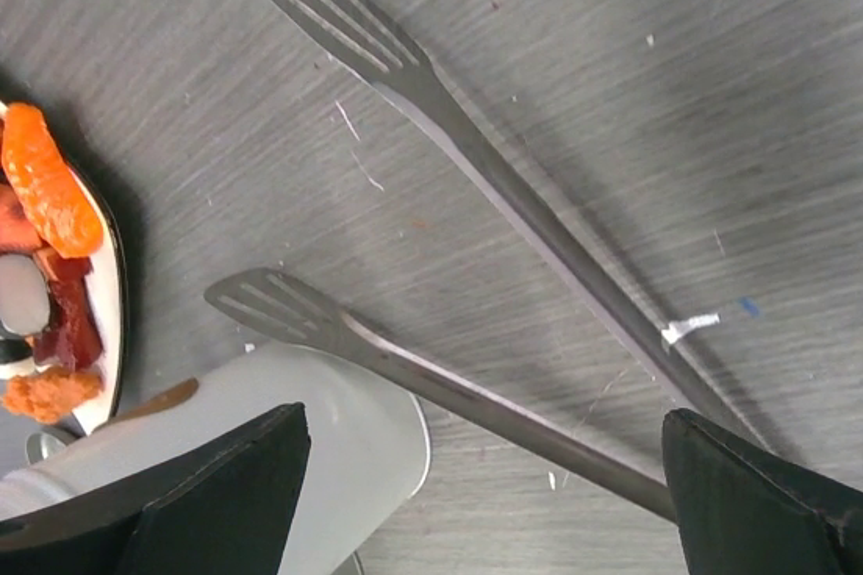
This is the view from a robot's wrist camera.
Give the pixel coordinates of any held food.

I can't find the held food in this picture.

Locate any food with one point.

column 39, row 166

